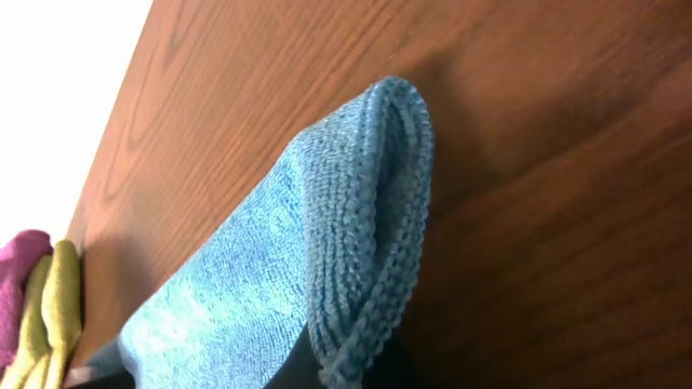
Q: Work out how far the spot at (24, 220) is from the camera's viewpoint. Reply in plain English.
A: Its depth is about 0.551 metres.
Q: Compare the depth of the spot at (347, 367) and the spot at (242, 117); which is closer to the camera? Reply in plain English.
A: Going with the spot at (347, 367).
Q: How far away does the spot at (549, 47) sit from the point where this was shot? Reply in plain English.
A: The spot at (549, 47) sits about 0.073 metres away.
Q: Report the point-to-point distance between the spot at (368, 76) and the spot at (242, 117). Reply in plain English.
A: approx 0.079 metres
